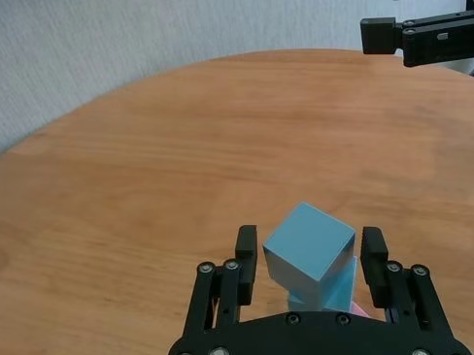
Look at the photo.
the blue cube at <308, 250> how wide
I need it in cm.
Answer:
About 3.5 cm
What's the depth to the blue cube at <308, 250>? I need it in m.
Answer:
About 0.159 m
